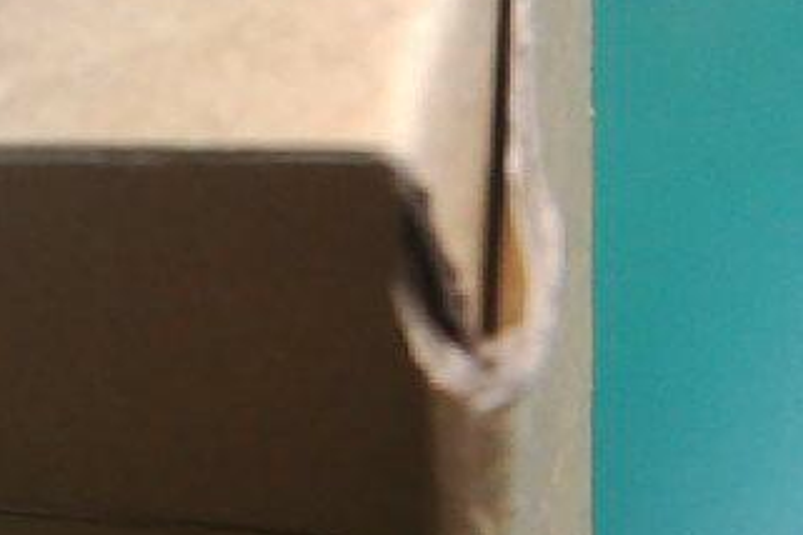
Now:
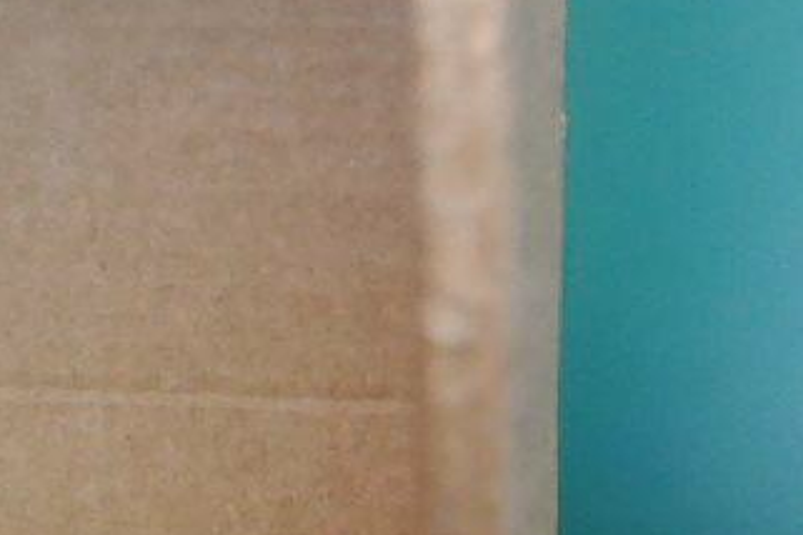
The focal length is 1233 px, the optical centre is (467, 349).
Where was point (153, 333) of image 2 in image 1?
out of view
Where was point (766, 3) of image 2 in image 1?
out of view
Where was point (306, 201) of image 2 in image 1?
out of view
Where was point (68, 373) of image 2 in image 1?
out of view
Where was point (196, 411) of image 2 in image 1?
out of view
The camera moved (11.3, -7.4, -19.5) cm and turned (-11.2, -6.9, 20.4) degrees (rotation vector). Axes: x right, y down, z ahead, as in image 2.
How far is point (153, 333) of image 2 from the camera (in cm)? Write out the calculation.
In image 1: out of view, so can't triangulate
Depth by eye ≈ 17.8 cm
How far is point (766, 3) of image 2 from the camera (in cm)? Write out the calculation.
In image 1: out of view, so can't triangulate
Depth by eye ≈ 45.0 cm
